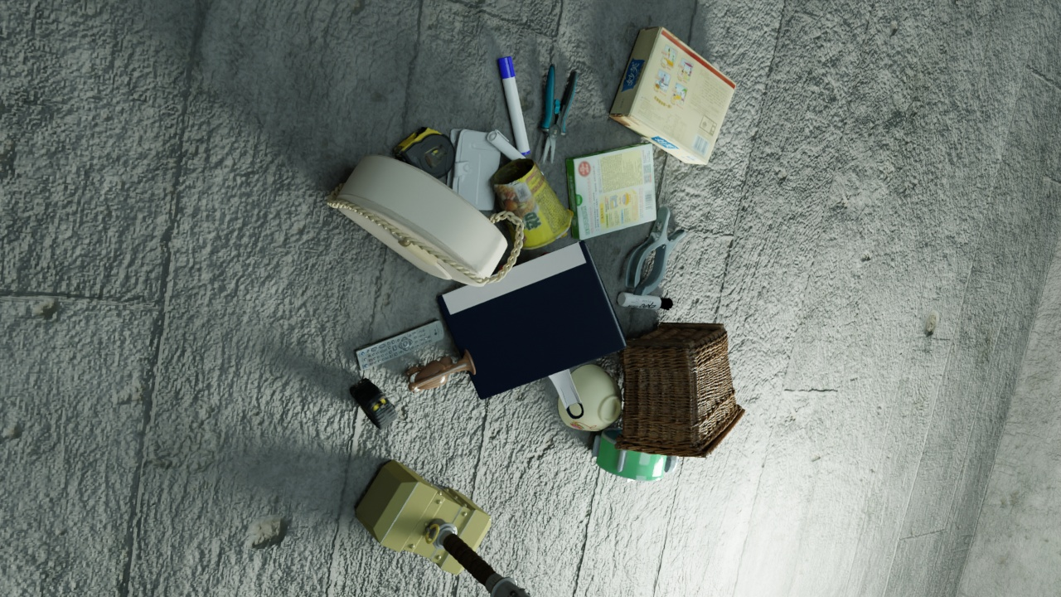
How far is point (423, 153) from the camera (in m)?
1.024
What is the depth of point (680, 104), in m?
1.245
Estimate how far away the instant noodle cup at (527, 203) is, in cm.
111.7
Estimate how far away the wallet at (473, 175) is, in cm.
109.9
